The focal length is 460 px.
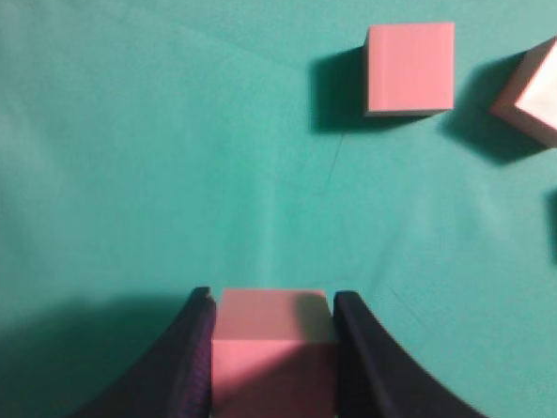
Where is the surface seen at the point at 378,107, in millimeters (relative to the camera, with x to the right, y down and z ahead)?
(37, -38, 171)

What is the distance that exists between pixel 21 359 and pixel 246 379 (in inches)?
6.93

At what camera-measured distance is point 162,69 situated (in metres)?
0.210

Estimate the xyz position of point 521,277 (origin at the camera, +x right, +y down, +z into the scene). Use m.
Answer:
(0.103, 0.029, 0.198)

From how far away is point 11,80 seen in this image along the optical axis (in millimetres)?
220

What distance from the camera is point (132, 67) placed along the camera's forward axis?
212 millimetres

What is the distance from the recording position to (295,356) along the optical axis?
0.103 metres

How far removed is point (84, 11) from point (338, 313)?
0.620 ft

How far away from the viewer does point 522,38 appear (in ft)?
0.621

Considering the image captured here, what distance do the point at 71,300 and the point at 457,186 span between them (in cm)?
18.5

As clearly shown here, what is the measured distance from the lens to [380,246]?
20.4cm

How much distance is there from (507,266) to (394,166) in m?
0.063

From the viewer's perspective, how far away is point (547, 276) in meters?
0.197

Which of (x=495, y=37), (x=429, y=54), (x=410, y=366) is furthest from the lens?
(x=495, y=37)

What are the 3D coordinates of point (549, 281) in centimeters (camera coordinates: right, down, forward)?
(11.4, 3.0, 19.7)

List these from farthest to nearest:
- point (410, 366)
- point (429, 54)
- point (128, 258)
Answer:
point (128, 258) → point (429, 54) → point (410, 366)

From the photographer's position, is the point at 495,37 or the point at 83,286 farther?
the point at 83,286

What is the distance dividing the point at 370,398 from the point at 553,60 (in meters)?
0.144

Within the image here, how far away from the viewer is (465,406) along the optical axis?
0.239ft

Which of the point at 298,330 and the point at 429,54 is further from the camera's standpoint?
the point at 429,54

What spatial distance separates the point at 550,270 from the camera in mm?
197

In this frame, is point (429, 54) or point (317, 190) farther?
point (317, 190)

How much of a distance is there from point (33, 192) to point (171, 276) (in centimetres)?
7.8
